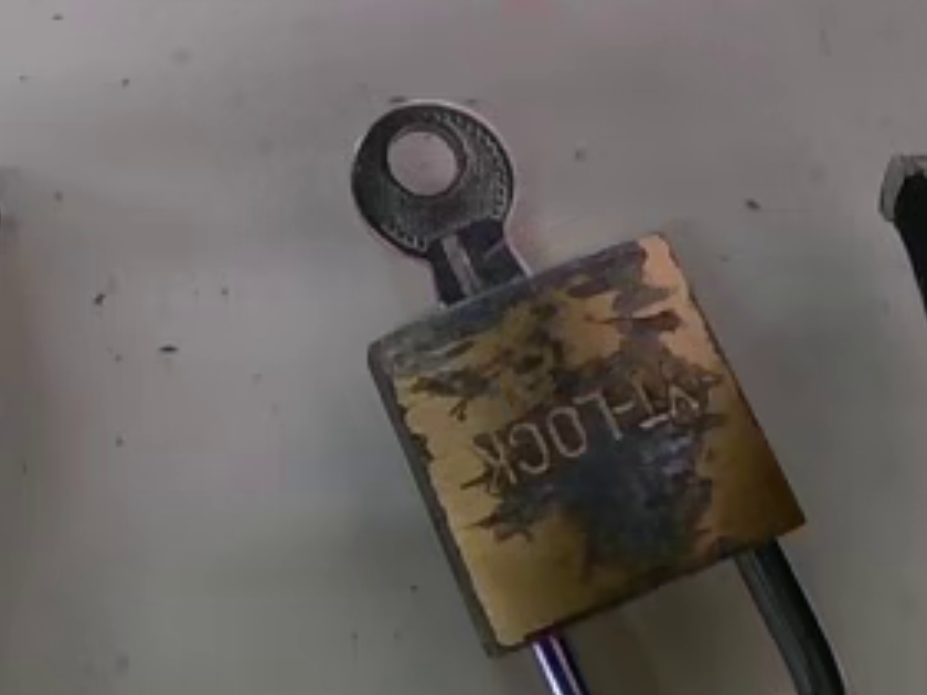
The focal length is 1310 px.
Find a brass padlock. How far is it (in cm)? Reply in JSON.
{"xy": [581, 435], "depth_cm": 8.8}
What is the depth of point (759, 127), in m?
0.12
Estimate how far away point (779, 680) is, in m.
0.09
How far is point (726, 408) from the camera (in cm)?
8.9
